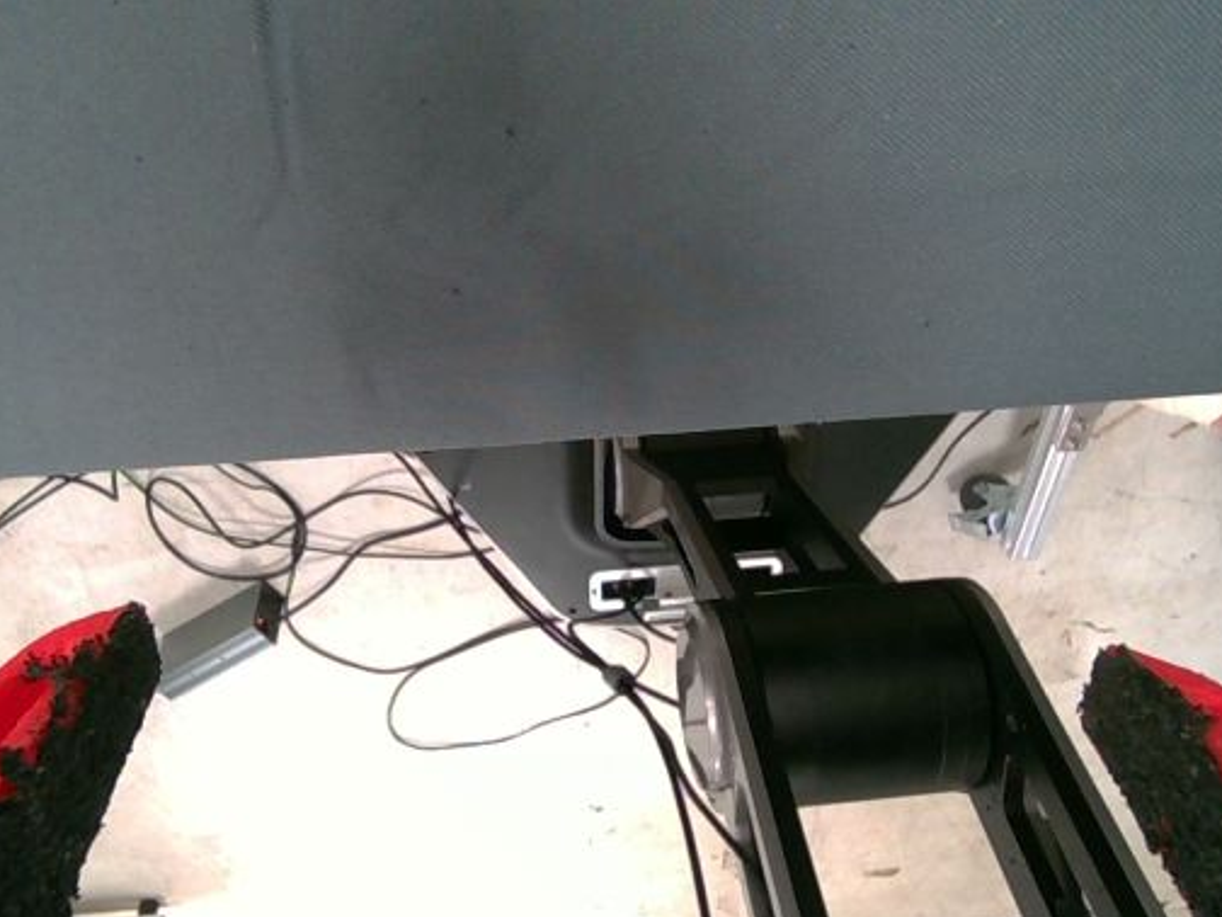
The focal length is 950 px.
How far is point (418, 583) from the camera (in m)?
1.397
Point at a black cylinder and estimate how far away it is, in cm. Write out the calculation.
Location: (874, 668)
Opposite edges: (767, 701), (984, 679)
Apparent span = √((984 − 767)² + (701 − 679)²) = 218 px
Real span ≈ 11.8 cm
Depth = focal length × real span ÷ apparent span = 950 × 11.8 ÷ 218 = 51.4 cm
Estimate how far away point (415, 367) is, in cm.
21.9
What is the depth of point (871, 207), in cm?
20.7
